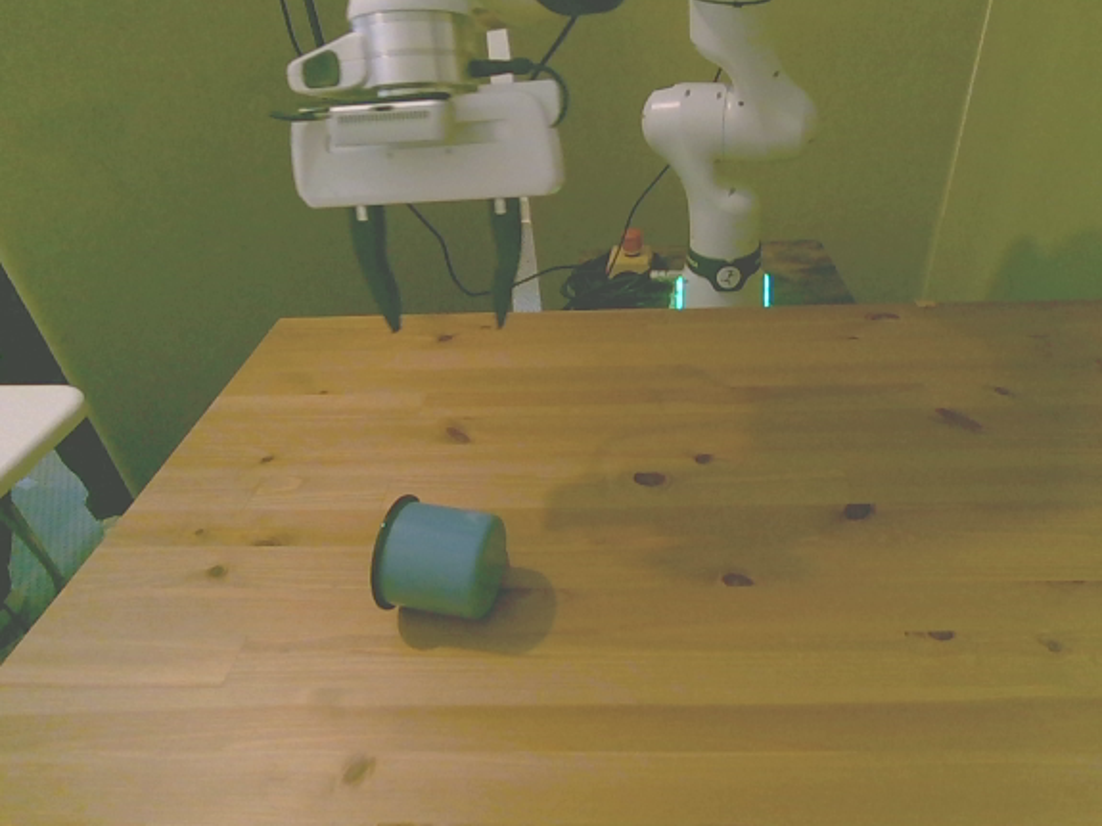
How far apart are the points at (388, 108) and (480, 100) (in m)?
0.065
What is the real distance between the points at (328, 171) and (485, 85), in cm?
13.5
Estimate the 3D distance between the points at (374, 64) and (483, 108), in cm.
7.7
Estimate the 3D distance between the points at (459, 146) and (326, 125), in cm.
10.2
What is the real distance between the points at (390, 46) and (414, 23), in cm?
2.3
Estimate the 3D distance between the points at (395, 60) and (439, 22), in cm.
4.0
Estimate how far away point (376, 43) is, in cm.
50.5
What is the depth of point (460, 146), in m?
0.542
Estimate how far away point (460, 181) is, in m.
0.549
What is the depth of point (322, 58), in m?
0.523
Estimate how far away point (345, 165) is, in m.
0.558
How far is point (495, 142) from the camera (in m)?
0.538
